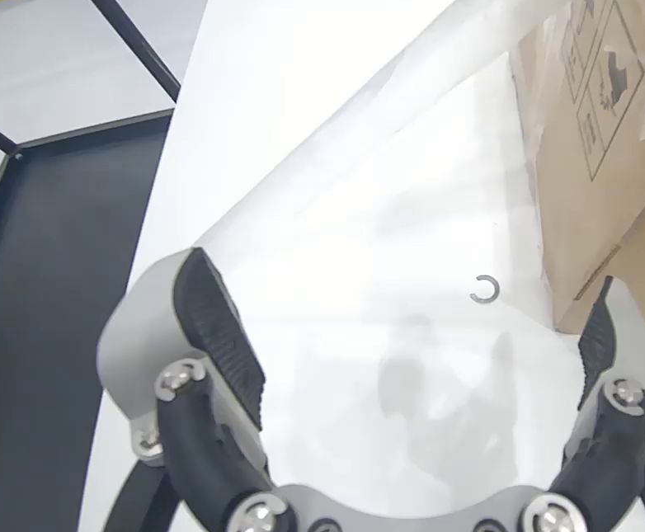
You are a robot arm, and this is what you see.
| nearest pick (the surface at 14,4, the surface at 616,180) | the surface at 616,180 |
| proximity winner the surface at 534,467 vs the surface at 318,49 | the surface at 534,467 |
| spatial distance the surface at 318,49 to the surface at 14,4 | 2459 mm |
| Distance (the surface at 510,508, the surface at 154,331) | 79 mm |
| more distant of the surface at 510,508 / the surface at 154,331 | the surface at 154,331 |
